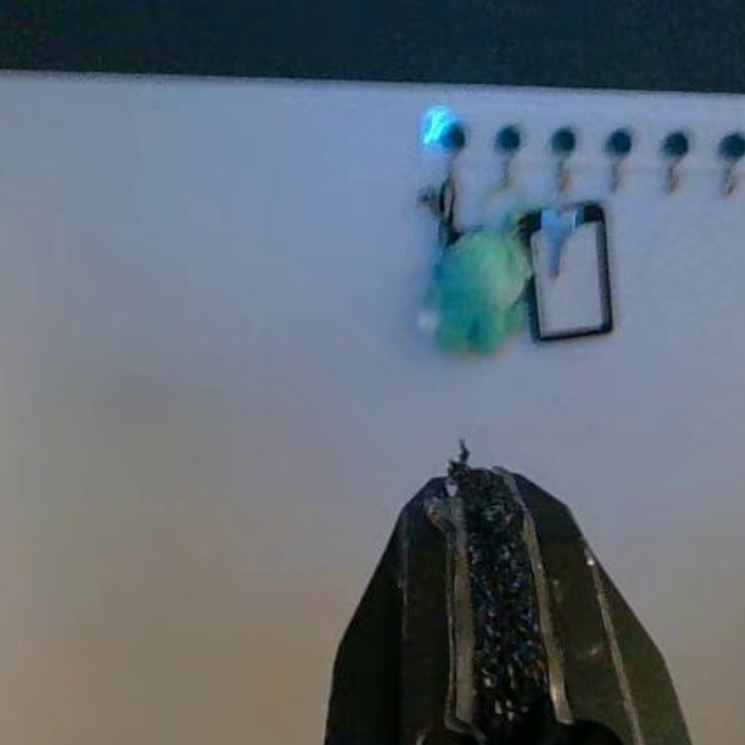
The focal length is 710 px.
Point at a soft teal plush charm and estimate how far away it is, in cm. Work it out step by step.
Position in the image: (481, 275)
Endpoints: (472, 350), (485, 230)
Size in the image = √((485 − 472)² + (350 − 230)²) = 121 px
Physical size ≈ 8.2 cm
Distance from the camera = focal length × physical size / size in the image = 710 × 8.2 / 121 = 48.1 cm
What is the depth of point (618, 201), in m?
0.46
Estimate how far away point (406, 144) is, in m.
0.46
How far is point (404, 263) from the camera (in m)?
0.49
